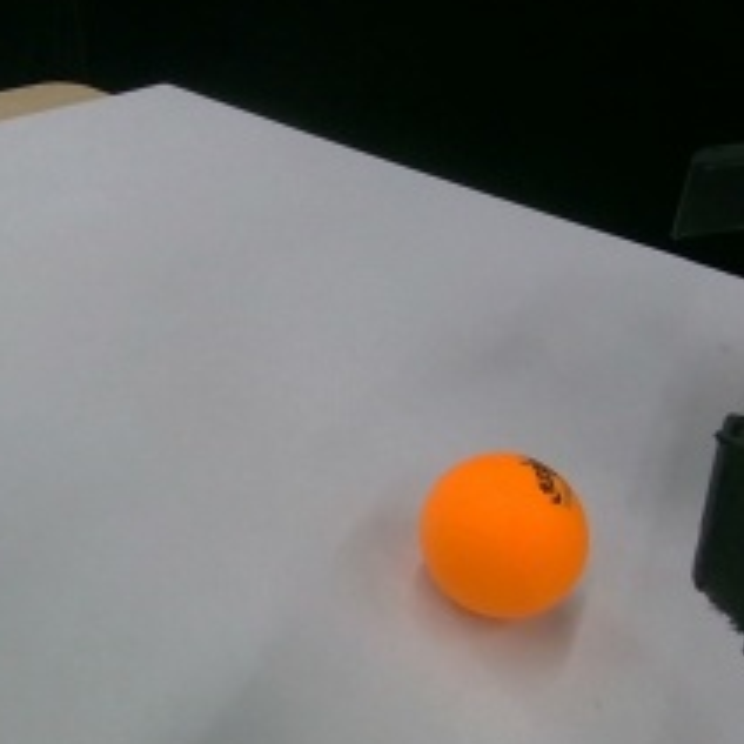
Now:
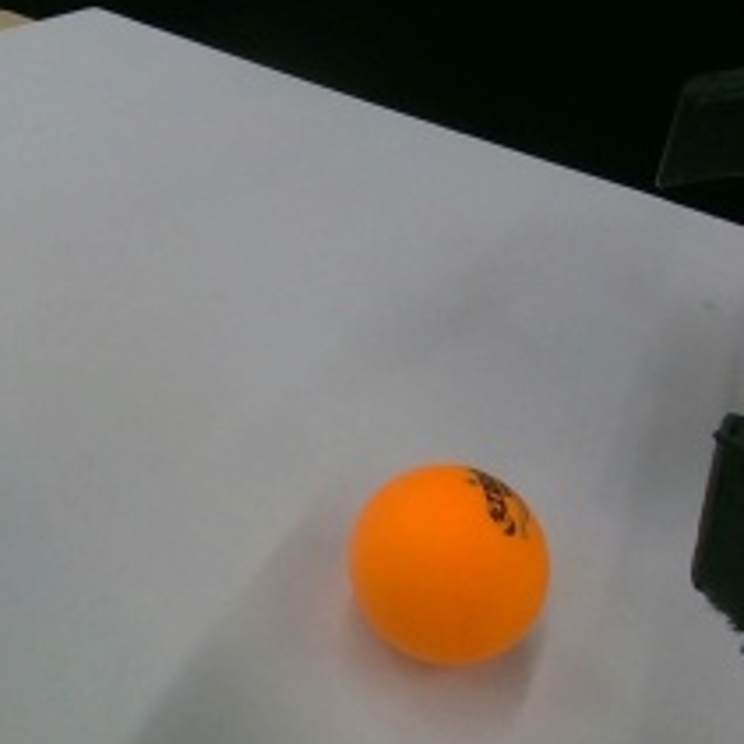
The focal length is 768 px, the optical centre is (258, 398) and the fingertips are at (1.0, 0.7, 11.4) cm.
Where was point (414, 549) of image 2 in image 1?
[477, 515]
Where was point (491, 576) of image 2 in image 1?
[541, 541]
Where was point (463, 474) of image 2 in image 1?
[516, 458]
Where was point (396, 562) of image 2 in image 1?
[461, 531]
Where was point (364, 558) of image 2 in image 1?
[433, 530]
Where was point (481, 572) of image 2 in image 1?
[532, 538]
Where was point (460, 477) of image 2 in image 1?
[513, 460]
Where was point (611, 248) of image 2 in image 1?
[634, 297]
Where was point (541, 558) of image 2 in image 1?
[582, 524]
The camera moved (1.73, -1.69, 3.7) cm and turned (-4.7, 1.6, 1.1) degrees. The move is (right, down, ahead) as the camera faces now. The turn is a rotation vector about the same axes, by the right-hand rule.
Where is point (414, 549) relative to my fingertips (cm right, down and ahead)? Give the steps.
Same point in image 1: (477, 515)
Lens distortion: small
Corrected for the turn = (477, 515) rotated by (4.7, -1.6, -1.1) degrees = (454, 447)
Disparity in y = 447 - 549 = -102 px
Pixels from centre = 447 - 398 = 49 px
Depth = (focal length * move down - pixels from centre * move ahead) / disparity = (768 * (-1.69) - 49 * 3.7) / (-102) = (-1297.92 - 181.3) / (-102) = -1479.22 / (-102) = 14.5 cm
Right of the camera = (x - centre x) * depth / focal length = (414 - 258) * 14.5 / 768 = 2.9 cm
Down from the camera = (y - centre y) * depth / focal length = (549 - 398) * 14.5 / 768 = 2.9 cm
From the fingertips = (right, down, depth) - fingertips = (2.9, 2.9, 14.5) - (1.0, 0.7, 11.4) = (1.9, 2.2, 3.1) cm
Would closing now pinch that exact spot? no
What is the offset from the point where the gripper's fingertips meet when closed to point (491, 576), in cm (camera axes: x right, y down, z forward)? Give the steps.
Same point in image 1: (541, 541)
Lens distortion: small
Corrected for the turn = (541, 541) rotated by (4.7, -1.6, -1.1) degrees = (516, 470)
Disparity in y = 470 - 576 = -106 px
Pixels from centre = 470 - 398 = 72 px
Depth = (focal length * move down - pixels from centre * move ahead) / disparity = (768 * (-1.69) - 72 * 3.7) / (-106) = (-1297.92 - 266.4) / (-106) = -1564.32 / (-106) = 14.8 cm
Right of the camera = (x - centre x) * depth / focal length = (491 - 258) * 14.8 / 768 = 4.5 cm
Down from the camera = (y - centre y) * depth / focal length = (576 - 398) * 14.8 / 768 = 3.4 cm
From the fingertips = (right, down, depth) - fingertips = (4.5, 3.4, 14.8) - (1.0, 0.7, 11.4) = (3.5, 2.7, 3.4) cm
Would closing now pinch that exact spot? no
